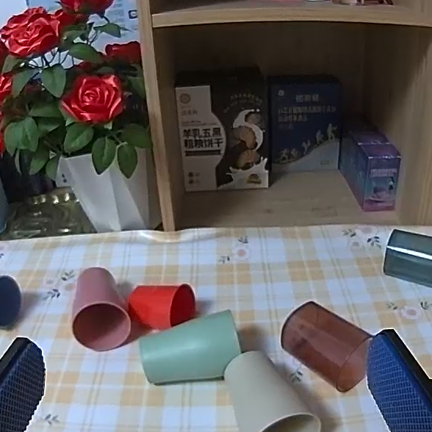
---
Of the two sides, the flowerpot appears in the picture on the left.
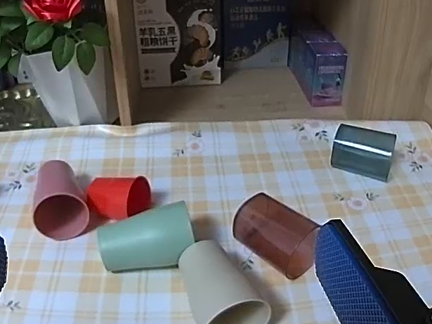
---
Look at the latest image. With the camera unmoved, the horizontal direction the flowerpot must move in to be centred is right.
